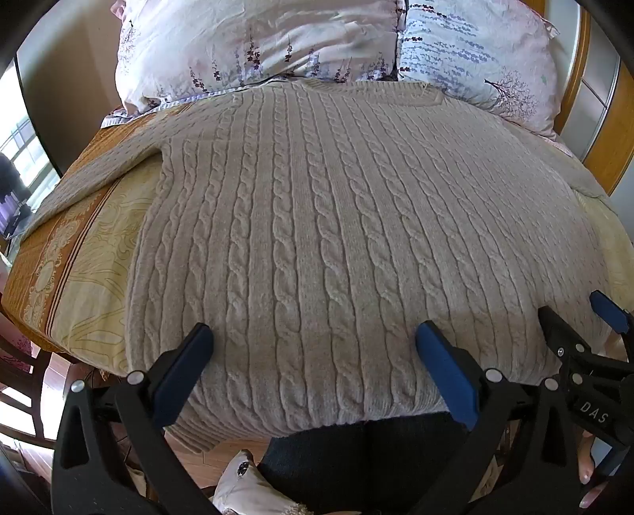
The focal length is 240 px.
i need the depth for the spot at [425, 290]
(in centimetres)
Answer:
12.0
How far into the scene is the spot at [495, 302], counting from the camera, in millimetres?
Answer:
111
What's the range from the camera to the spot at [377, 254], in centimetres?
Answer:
13.3
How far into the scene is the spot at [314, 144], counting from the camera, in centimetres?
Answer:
20.0
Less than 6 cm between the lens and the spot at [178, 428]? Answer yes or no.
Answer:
no
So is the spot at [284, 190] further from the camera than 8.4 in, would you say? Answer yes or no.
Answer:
no
